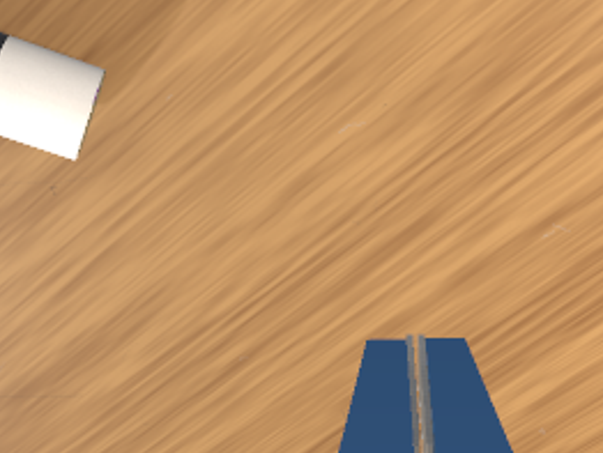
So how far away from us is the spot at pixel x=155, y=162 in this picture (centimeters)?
about 32.4cm

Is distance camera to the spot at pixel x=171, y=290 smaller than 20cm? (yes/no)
no

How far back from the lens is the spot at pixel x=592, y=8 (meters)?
about 0.292m

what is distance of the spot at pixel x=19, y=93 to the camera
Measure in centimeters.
about 28.5cm

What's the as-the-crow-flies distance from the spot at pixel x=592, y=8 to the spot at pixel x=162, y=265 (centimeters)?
about 15.2cm

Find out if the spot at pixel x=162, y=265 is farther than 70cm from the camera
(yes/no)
no

